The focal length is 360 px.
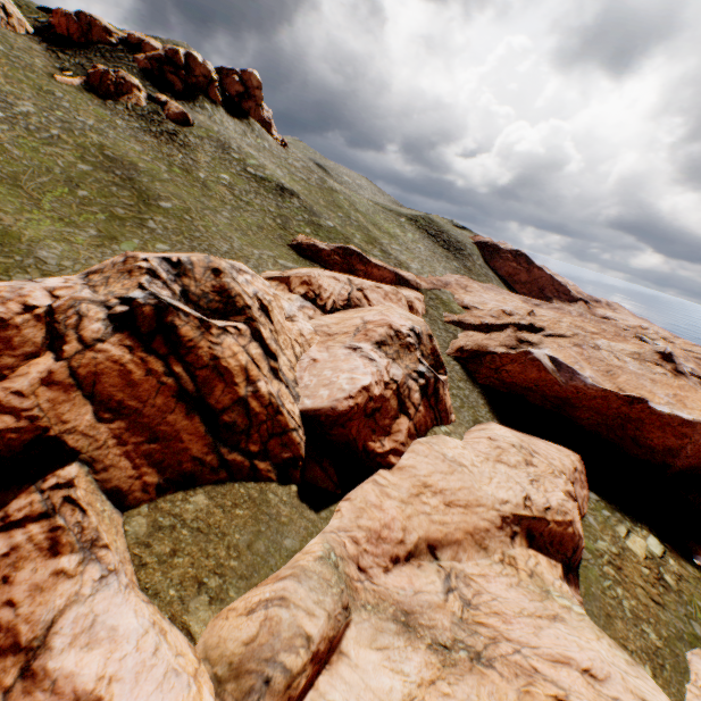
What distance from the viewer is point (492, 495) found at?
71.4ft

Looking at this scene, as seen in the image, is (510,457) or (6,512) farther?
(510,457)

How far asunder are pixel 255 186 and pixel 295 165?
1922 centimetres

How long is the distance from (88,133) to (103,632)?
43989 mm

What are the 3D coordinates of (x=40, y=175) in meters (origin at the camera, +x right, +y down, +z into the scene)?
(-24.07, -13.58, 28.50)

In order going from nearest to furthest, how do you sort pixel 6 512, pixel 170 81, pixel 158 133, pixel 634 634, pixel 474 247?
pixel 6 512 < pixel 634 634 < pixel 158 133 < pixel 170 81 < pixel 474 247

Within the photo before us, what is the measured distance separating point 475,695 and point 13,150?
44604 millimetres

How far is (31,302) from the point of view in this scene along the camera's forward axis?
1514 cm

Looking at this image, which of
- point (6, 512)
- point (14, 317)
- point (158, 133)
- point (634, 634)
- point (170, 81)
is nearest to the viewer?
point (6, 512)

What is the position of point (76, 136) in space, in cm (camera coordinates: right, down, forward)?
(-2635, -2056, 3536)

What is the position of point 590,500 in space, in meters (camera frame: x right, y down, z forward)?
(20.20, 12.64, 30.37)

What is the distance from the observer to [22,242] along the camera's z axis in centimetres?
2234

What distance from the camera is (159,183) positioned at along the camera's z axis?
119 feet

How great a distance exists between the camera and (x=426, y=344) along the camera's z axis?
2905cm

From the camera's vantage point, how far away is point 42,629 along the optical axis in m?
10.6

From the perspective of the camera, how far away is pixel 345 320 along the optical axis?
29993 mm

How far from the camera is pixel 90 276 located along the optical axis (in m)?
17.7

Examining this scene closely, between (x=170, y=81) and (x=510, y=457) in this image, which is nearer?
(x=510, y=457)

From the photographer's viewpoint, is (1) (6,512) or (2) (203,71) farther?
(2) (203,71)

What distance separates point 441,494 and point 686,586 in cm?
2311

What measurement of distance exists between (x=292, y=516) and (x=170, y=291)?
41.3 feet

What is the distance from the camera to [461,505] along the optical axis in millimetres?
20655

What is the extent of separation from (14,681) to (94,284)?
14.4 metres
